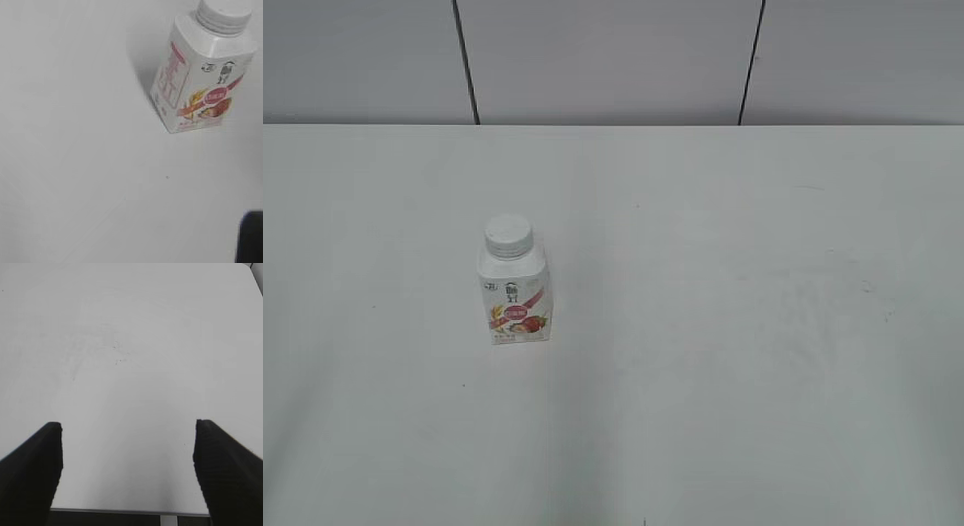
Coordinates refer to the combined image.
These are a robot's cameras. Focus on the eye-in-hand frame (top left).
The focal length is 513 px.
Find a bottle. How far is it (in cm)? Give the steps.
Location: (202, 72)
Edges: (168, 48), (243, 75)
Span in the image = √((243 − 168)² + (75 − 48)²) = 80 px
Real span ≈ 5.6 cm
Distance = focal length × real span ÷ span in the image = 513 × 5.6 ÷ 80 = 35.9 cm
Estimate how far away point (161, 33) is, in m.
0.504
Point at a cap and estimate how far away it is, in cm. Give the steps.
Location: (222, 10)
Edges: (200, 2), (250, 18)
Span in the image = √((250 − 200)² + (18 − 2)²) = 52 px
Real span ≈ 3.4 cm
Distance = focal length × real span ÷ span in the image = 513 × 3.4 ÷ 52 = 33.5 cm
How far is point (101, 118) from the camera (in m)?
0.420
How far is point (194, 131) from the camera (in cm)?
41.4
